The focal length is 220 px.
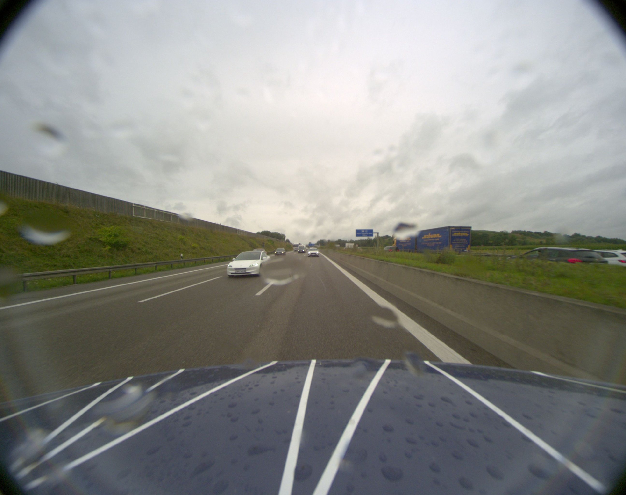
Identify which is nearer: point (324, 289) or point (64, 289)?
point (324, 289)

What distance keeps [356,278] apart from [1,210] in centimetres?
2558

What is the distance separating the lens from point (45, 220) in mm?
17677

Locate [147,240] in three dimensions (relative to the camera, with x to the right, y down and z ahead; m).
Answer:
(-19.38, -1.06, 25.50)

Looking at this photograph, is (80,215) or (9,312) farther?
(80,215)

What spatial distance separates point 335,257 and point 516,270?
21.4m

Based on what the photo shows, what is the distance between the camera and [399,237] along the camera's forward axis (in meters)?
40.2

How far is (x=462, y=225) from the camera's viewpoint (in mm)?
24210

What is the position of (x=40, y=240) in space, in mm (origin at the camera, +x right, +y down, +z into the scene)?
(-19101, -656, 15337)

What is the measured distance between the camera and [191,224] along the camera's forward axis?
45.2 meters

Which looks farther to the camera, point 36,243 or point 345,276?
point 36,243

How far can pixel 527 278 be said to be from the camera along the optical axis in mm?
4318

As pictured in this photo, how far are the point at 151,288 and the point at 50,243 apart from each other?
13036 mm

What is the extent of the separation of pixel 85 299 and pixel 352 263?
41.4ft

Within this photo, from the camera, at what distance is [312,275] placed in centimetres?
1272

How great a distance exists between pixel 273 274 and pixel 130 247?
1728 cm

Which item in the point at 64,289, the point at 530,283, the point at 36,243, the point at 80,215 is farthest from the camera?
the point at 80,215

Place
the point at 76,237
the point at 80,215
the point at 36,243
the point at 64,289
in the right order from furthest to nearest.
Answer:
the point at 80,215, the point at 76,237, the point at 36,243, the point at 64,289

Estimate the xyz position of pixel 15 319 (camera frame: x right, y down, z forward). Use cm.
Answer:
(-787, 183, 580)

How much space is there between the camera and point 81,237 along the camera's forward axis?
18.4 meters

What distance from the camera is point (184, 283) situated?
11.4m

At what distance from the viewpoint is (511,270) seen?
193 inches

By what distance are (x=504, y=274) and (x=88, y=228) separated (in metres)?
29.6
